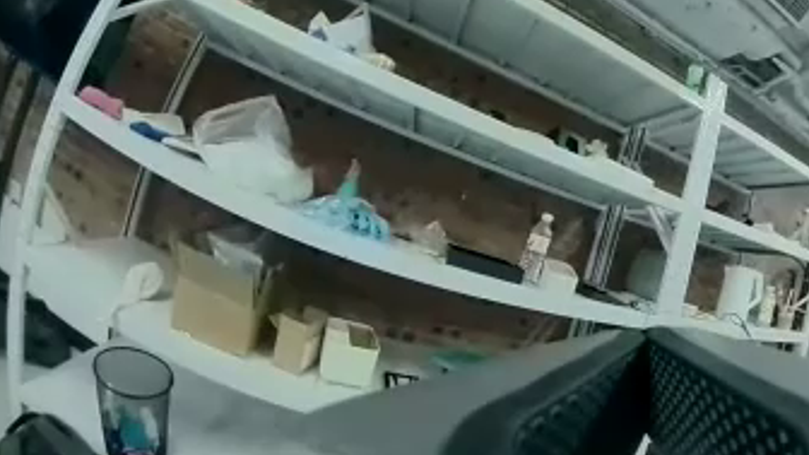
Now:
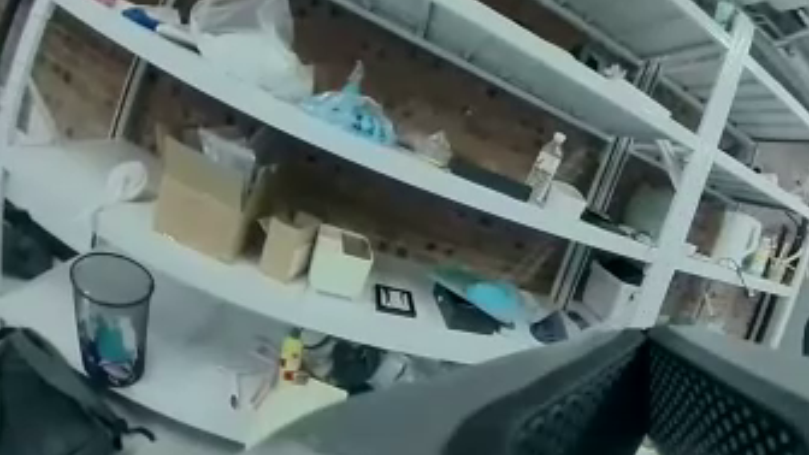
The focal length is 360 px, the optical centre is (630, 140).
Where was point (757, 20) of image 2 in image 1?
[735, 72]
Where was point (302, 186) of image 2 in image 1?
[307, 285]
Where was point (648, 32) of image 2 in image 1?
[628, 101]
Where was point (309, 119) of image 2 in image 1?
[309, 222]
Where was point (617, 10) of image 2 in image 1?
[594, 86]
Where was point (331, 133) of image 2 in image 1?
[330, 235]
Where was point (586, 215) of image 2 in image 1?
[580, 289]
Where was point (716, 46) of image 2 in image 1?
[691, 109]
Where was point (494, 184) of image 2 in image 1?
[489, 269]
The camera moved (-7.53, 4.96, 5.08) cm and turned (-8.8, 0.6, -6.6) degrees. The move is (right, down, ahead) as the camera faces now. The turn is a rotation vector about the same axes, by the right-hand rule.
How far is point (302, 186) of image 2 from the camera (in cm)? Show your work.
In image 1: (307, 285)
Lens distortion: too large to triangulate
Depth: about 106.0 cm
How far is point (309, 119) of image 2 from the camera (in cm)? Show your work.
In image 1: (309, 222)
Lens distortion: too large to triangulate
Depth: about 62.5 cm
